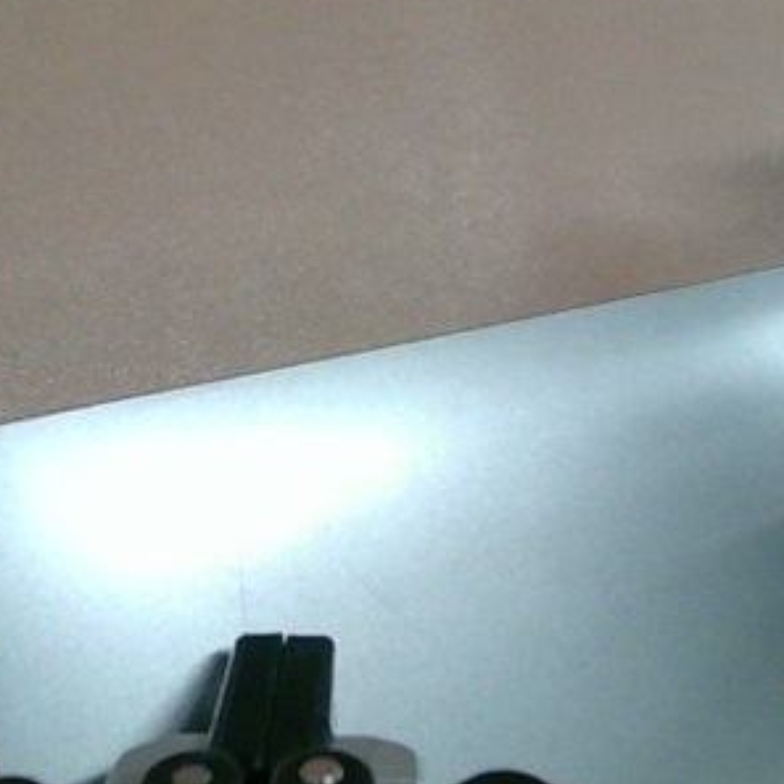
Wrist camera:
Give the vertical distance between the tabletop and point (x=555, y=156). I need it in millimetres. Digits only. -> 0
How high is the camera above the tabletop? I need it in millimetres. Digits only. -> 173
